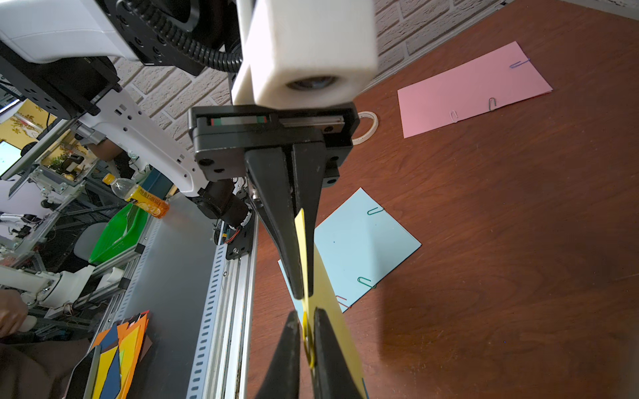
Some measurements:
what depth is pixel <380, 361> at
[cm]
27.1 cm.
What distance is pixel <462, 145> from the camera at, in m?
0.362 m.
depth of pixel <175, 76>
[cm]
59.9 cm.
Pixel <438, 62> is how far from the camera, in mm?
487 mm.
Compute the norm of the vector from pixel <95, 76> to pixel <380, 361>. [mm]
518 mm.
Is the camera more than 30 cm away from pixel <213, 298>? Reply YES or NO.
YES.
